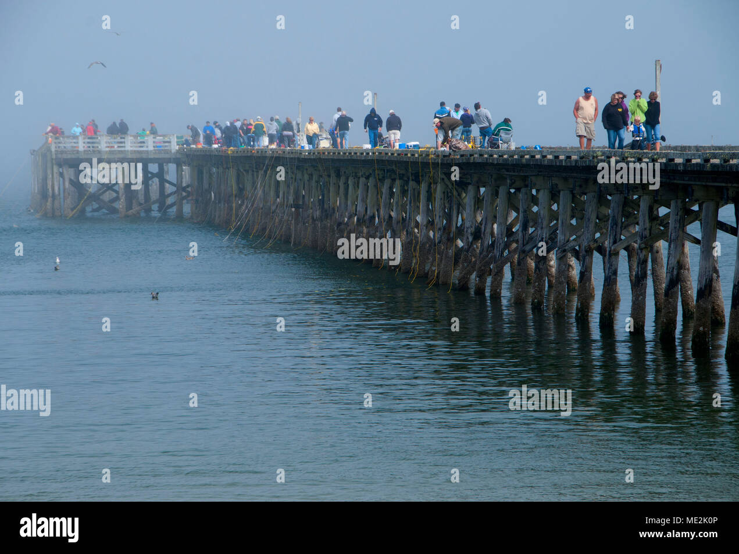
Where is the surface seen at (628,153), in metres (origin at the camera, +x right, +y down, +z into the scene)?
(4.78, -2.29, 20.50)

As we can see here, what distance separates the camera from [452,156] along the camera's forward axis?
26845mm

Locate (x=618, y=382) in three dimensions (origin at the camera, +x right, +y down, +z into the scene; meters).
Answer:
(3.80, 1.62, 16.96)

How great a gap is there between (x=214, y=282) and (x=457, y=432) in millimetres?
18520

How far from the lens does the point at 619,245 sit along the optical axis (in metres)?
20.5

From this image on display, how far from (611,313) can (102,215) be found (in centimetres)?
4948

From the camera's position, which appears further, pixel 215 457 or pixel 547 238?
pixel 547 238

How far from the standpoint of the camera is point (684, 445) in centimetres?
1364

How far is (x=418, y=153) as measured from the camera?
2945 cm

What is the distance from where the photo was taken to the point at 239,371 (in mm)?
18717

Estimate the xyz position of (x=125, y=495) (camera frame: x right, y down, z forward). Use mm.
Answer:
(-2671, 2397, 12162)

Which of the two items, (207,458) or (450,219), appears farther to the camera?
(450,219)

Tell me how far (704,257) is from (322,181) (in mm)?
22156

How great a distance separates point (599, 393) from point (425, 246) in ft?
46.5

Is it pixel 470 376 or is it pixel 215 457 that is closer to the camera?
pixel 215 457

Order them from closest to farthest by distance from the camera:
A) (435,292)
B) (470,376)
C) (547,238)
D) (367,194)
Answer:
(470,376) < (547,238) < (435,292) < (367,194)

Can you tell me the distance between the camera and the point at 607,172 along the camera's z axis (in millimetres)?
20066

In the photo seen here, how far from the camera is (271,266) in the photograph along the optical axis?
35.6 m

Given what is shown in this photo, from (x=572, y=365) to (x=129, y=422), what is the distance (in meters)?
7.35

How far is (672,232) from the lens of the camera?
18.6 m

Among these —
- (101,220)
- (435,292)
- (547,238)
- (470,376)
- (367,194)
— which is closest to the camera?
(470,376)

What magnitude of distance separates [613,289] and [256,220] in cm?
2900

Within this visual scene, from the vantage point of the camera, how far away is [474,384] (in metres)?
17.2
